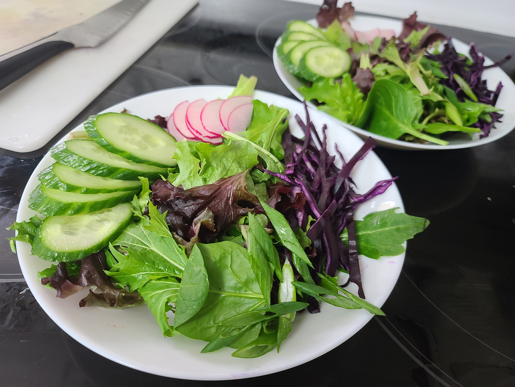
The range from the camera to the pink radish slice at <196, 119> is 13 in.
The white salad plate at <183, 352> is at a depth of 8 in.
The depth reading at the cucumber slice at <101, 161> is 10 in.
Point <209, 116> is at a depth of 13 in.
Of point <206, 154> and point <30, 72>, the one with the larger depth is point <30, 72>.
